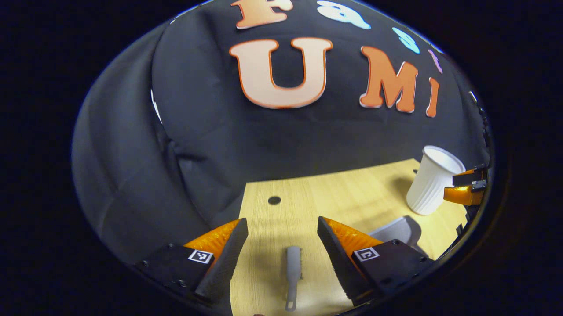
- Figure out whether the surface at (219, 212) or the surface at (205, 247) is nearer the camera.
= surface at (205, 247)
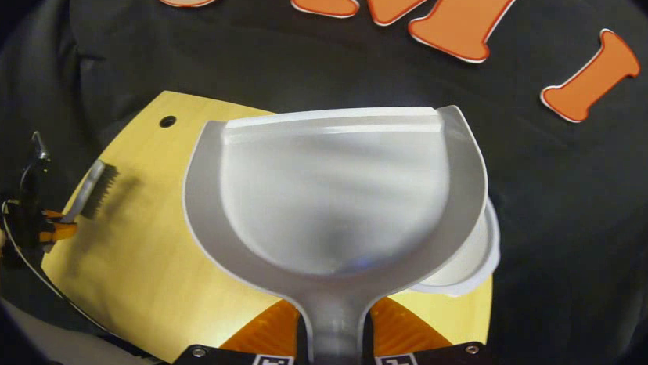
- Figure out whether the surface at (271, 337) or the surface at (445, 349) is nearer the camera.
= surface at (445, 349)
